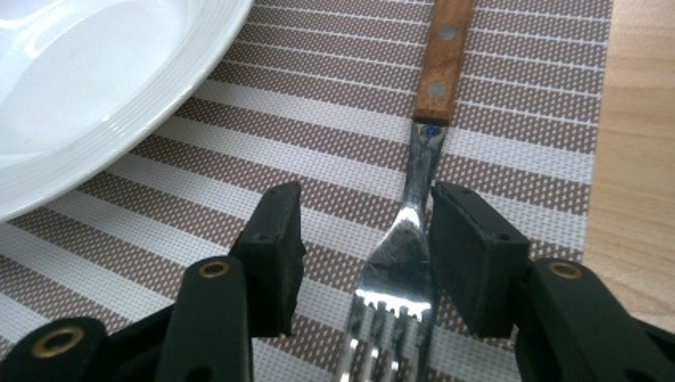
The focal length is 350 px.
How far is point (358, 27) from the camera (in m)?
0.15
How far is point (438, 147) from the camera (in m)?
0.12
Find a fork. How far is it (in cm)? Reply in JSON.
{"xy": [390, 292], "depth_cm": 8.8}
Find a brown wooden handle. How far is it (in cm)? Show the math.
Pixel: (451, 21)
Edges: (425, 57), (461, 64)
Size in pixels = sqrt((461 - 425)^2 + (64 - 57)^2) = 37 px
True size: about 1.3 cm
Depth = focal length * true size / size in pixels = 350 * 1.3 / 37 = 12.3 cm
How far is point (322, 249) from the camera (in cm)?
11.1
